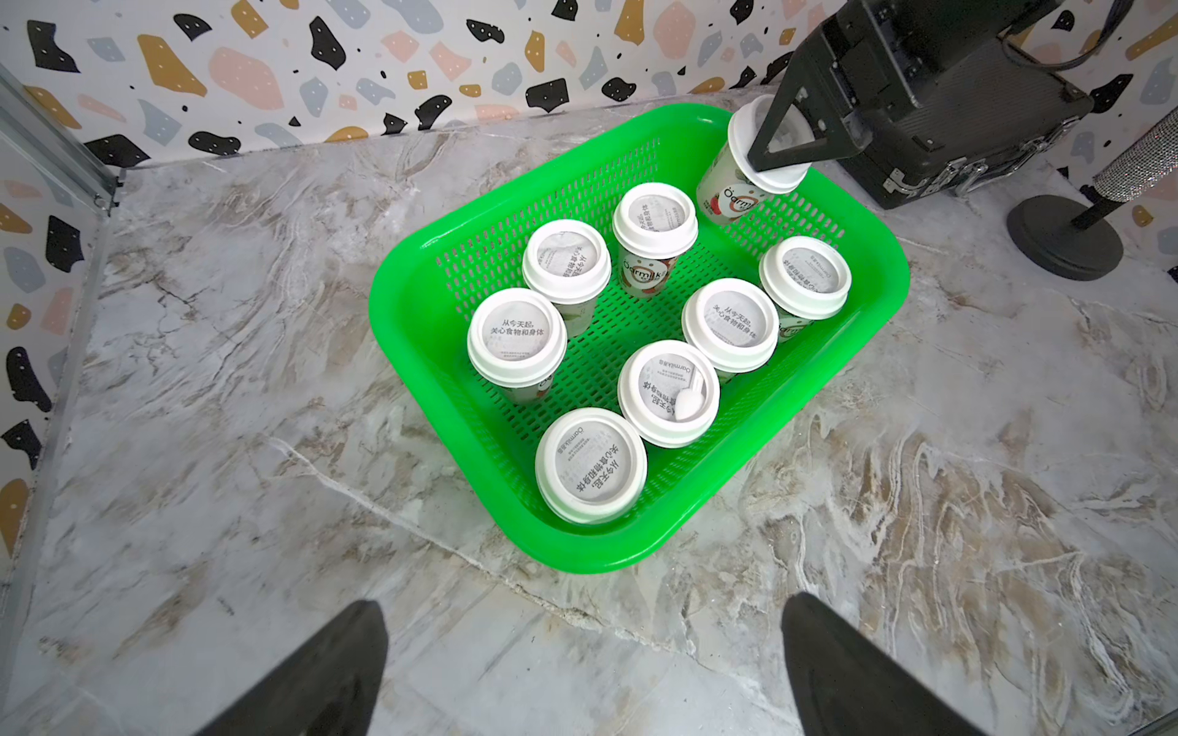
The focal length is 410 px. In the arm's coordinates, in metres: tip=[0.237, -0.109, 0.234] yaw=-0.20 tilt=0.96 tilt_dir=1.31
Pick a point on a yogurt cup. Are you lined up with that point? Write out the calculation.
Yogurt cup: pixel (517, 338)
Where the gripper would land if lowered vertically: (559, 618)
Offset right in the image ≈ -0.036 m
Offset up in the image ≈ 0.167 m
Image right, in the arm's axes = (cos(yaw), sin(yaw)) = (cos(-0.20), sin(-0.20)) = (0.980, -0.199)
Image up, in the arm's axes = (-sin(yaw), cos(yaw)) = (0.199, 0.980)
Move = offset right * image right + offset up * image up = -0.036 * (0.980, -0.199) + 0.167 * (0.199, 0.980) = (-0.002, 0.171) m
New position = tip + move = (0.237, -0.109) + (-0.002, 0.171) = (0.235, 0.062) m
Distance to move = sqrt((-0.002)^2 + 0.171^2) = 0.171 m
Lined up (within 0.02 m)? 0.171 >= 0.02, so no
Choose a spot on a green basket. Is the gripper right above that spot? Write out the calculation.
Green basket: pixel (460, 259)
Where the gripper would land if lowered vertically: (559, 618)
Offset right in the image ≈ -0.086 m
Offset up in the image ≈ 0.239 m
Image right, in the arm's axes = (cos(yaw), sin(yaw)) = (cos(-0.20), sin(-0.20)) = (0.980, -0.199)
Image up, in the arm's axes = (-sin(yaw), cos(yaw)) = (0.199, 0.980)
Move = offset right * image right + offset up * image up = -0.086 * (0.980, -0.199) + 0.239 * (0.199, 0.980) = (-0.037, 0.251) m
New position = tip + move = (0.237, -0.109) + (-0.037, 0.251) = (0.200, 0.142) m
Distance to move = sqrt((-0.037)^2 + 0.251^2) = 0.254 m
Lined up (within 0.02 m)? 0.254 >= 0.02, so no
